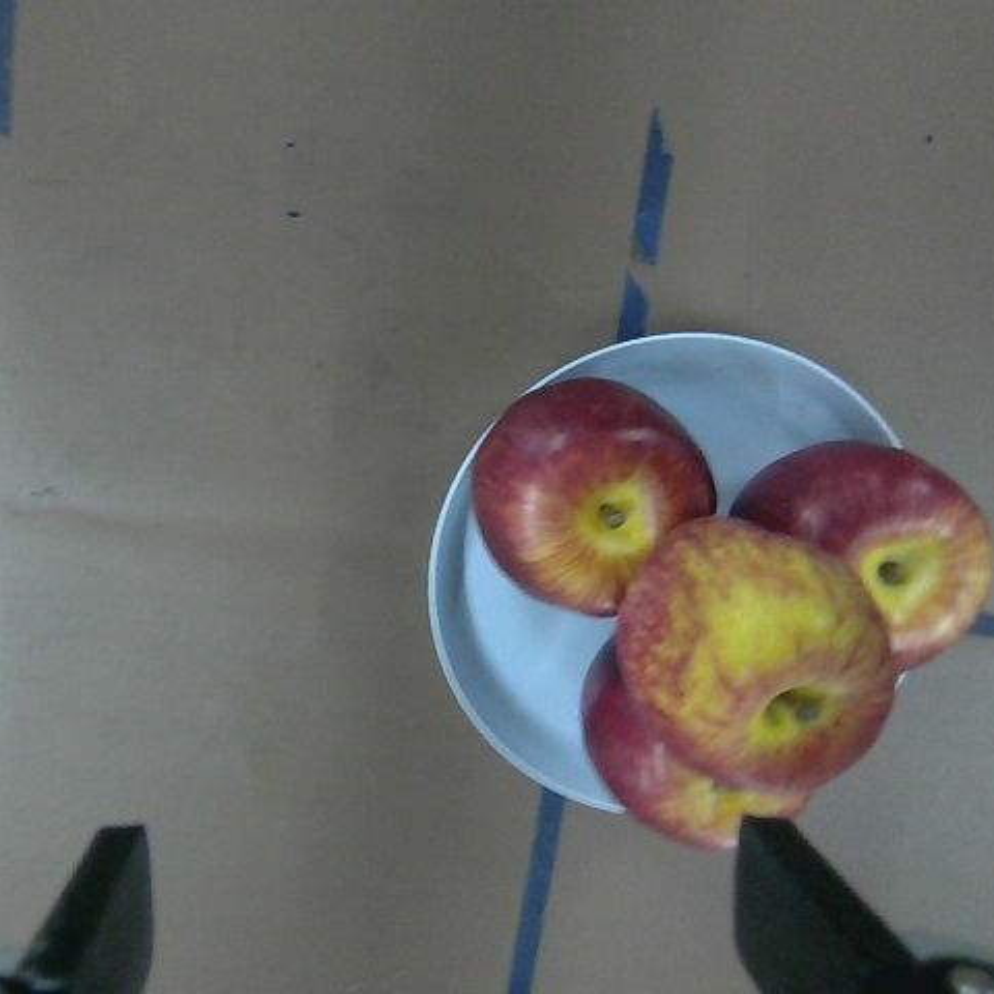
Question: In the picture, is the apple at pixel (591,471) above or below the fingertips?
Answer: Above.

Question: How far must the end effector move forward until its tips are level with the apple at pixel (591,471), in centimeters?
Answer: 13.5 centimeters.

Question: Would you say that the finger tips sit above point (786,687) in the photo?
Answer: No.

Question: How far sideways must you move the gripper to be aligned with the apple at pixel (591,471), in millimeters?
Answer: Right: 54 millimeters.

